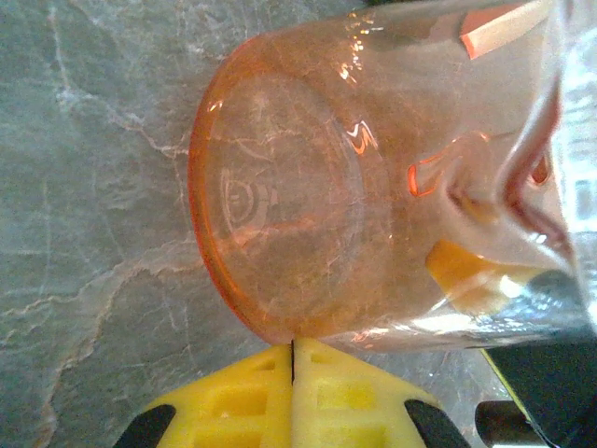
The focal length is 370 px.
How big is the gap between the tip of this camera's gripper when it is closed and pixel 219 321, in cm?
2.8

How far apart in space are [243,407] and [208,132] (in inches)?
2.93

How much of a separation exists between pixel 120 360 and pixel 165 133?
0.058 m

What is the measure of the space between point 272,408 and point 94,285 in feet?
0.163

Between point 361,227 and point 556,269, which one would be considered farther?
point 361,227

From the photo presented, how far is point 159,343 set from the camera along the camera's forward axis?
0.307 feet

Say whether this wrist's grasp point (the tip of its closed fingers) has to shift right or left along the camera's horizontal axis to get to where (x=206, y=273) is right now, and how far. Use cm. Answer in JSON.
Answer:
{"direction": "left", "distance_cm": 2.6}

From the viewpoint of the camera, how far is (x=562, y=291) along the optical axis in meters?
0.112

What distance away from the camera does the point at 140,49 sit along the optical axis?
9.3 cm

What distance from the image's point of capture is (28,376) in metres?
0.073

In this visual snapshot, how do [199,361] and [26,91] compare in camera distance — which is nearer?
[26,91]

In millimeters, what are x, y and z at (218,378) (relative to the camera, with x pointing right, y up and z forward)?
(-15, -30, 71)

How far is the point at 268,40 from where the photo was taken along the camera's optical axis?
0.420 feet

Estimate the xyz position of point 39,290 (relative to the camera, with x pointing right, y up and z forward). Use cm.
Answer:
(-5.2, -1.4, 7.5)

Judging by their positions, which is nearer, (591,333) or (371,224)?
(591,333)

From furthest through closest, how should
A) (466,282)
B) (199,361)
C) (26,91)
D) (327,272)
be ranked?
(327,272) > (466,282) > (199,361) > (26,91)

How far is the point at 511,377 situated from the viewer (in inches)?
4.36

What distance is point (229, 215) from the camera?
0.112m

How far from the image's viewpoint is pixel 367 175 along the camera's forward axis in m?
0.159

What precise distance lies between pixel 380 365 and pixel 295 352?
10.7 centimetres

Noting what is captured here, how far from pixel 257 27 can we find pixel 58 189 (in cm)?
8.5

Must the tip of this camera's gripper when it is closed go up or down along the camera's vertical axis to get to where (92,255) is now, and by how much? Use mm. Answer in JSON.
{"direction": "up", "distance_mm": 28}

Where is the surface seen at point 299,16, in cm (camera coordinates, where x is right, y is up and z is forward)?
(0.2, 8.1, 14.2)

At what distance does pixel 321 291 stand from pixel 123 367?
0.077 m

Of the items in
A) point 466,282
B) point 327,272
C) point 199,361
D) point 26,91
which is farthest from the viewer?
point 327,272

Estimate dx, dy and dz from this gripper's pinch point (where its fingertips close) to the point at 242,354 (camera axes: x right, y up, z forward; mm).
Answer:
(-17, -5, 19)

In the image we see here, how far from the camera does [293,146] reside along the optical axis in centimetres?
13.5
